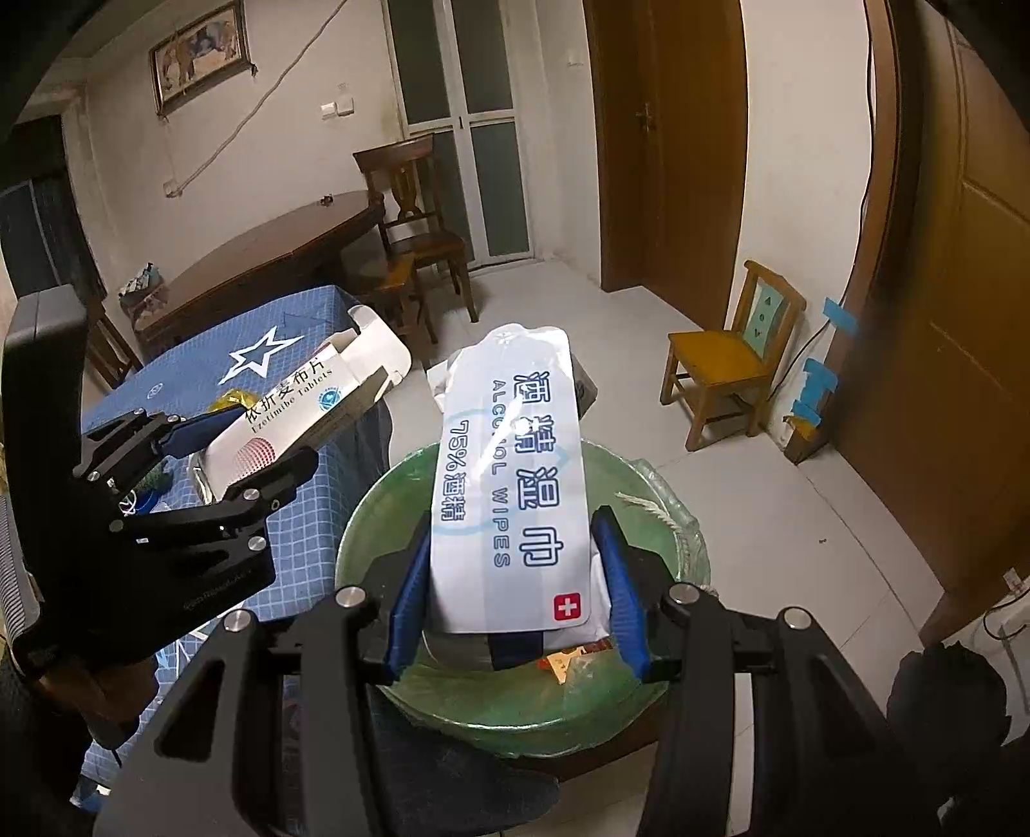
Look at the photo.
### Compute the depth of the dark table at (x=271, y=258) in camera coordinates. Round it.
About 89 cm.

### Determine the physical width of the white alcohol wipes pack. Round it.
About 4 cm.

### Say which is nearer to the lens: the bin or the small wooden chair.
The bin.

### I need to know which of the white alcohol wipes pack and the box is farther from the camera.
The box.

